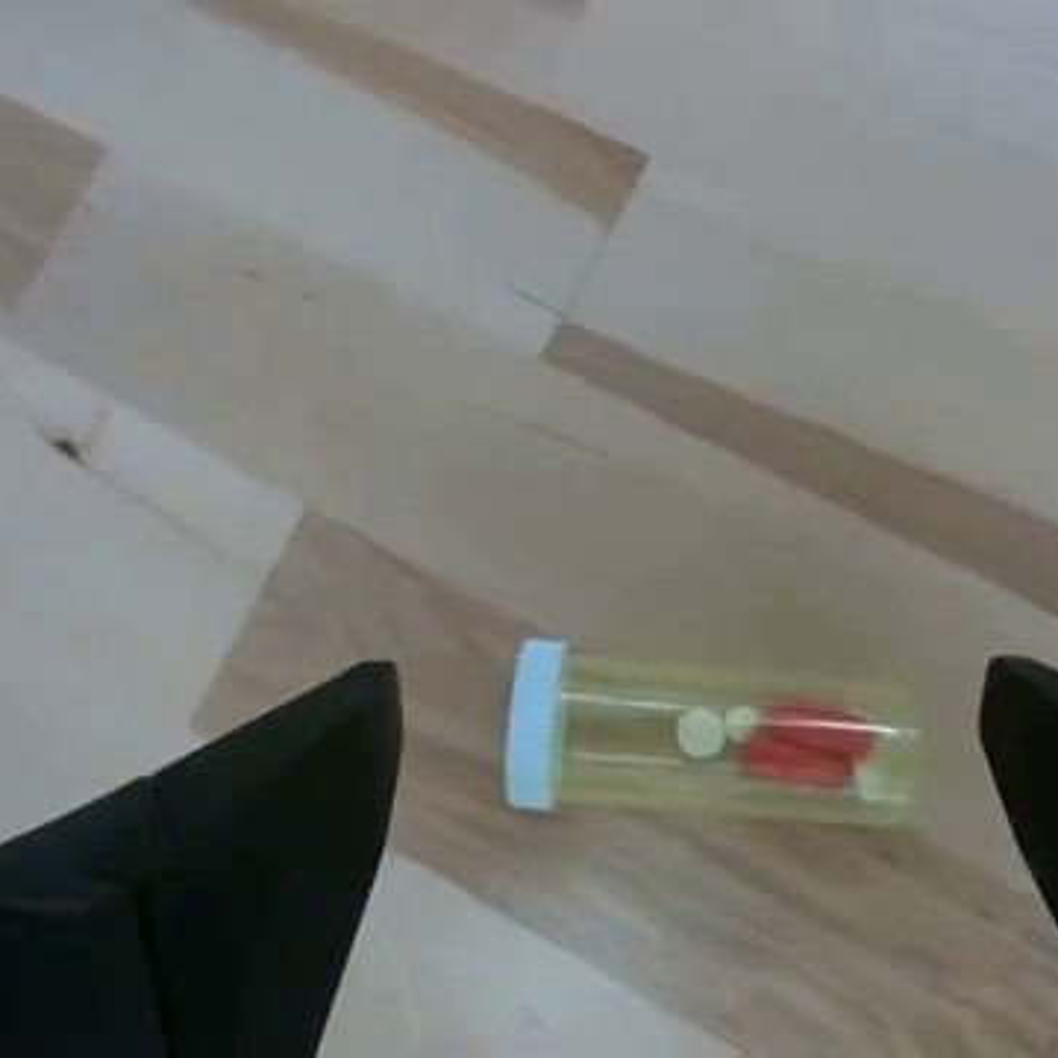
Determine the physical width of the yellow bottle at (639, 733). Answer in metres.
It's about 0.024 meters across.
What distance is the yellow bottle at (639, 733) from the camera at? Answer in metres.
Somewhere near 0.166 meters.
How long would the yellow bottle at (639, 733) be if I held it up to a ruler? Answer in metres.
Roughly 0.069 meters.
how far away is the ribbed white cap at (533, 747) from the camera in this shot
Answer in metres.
Maybe 0.151 meters.
